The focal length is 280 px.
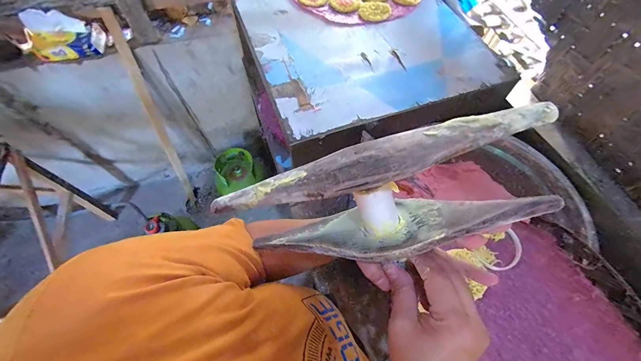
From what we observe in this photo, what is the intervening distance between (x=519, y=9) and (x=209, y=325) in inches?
49.82

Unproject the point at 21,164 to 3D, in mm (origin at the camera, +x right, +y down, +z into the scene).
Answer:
(-1107, -58, 1020)

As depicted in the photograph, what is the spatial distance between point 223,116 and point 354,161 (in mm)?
1208

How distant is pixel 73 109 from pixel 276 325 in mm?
1299

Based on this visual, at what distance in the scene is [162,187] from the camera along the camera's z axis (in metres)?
1.614

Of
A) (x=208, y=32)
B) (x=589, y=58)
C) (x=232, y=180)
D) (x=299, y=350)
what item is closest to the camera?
(x=299, y=350)

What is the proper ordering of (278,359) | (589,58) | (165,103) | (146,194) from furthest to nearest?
(146,194) → (165,103) → (589,58) → (278,359)

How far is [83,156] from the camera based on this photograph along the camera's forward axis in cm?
127.0

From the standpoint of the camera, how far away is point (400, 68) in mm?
608

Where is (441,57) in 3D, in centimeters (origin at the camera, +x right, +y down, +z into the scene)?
(27.3, -27.8, 62.2)

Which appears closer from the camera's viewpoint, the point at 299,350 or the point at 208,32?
the point at 299,350

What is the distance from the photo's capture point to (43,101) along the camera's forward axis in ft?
3.337

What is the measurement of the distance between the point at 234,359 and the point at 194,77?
112.7cm

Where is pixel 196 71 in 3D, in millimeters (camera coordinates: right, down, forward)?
(-486, -424, 1077)

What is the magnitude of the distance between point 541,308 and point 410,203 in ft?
1.213

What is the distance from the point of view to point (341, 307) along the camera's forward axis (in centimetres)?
58.9

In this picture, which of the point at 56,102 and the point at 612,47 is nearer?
the point at 612,47

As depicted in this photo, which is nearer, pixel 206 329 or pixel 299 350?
pixel 206 329

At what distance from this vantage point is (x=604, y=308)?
1.416 ft

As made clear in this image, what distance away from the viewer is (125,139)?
1269 mm

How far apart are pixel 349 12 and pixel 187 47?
0.632m

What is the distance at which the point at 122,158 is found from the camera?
135.1 centimetres

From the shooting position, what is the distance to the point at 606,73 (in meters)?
0.607
